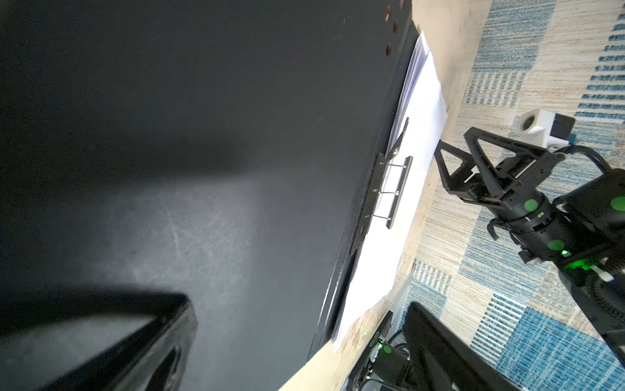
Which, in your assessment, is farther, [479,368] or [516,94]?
[516,94]

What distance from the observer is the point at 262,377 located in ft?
0.503

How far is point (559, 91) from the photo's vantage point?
44.5cm

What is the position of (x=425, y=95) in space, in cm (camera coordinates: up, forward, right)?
(9.8, 24.4, 13.7)

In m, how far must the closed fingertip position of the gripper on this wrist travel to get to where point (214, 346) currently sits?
0.050

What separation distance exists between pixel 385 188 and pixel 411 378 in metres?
0.383

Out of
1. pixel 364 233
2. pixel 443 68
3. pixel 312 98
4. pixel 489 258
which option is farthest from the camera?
pixel 489 258

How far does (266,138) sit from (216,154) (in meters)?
0.023

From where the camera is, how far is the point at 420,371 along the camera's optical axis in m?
0.081

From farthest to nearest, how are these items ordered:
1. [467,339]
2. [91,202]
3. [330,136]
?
[467,339]
[330,136]
[91,202]

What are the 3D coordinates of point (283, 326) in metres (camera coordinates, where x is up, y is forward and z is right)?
(-0.091, 0.154, -0.014)

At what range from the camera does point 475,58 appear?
1.692 feet

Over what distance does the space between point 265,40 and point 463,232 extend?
700 millimetres

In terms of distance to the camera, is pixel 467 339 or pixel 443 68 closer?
pixel 443 68

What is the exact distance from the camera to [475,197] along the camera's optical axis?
0.332m

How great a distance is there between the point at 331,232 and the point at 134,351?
125mm

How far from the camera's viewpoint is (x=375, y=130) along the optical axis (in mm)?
173

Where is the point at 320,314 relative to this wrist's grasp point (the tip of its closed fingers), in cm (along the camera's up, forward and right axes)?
(-5.7, 10.7, 1.7)

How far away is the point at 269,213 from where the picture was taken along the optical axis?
0.109m

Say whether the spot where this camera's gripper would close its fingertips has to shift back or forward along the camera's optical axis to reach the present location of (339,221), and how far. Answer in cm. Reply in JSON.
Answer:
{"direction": "forward", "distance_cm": 7.7}

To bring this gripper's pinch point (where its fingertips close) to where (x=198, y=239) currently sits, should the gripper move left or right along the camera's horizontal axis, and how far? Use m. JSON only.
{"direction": "left", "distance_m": 0.039}

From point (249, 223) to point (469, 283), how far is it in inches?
29.03

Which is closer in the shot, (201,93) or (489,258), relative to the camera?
(201,93)

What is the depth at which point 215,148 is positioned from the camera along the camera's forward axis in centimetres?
7.8

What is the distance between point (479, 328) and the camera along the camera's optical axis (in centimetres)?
60.9

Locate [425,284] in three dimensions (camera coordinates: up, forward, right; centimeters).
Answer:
(-28.0, 68.4, 38.6)
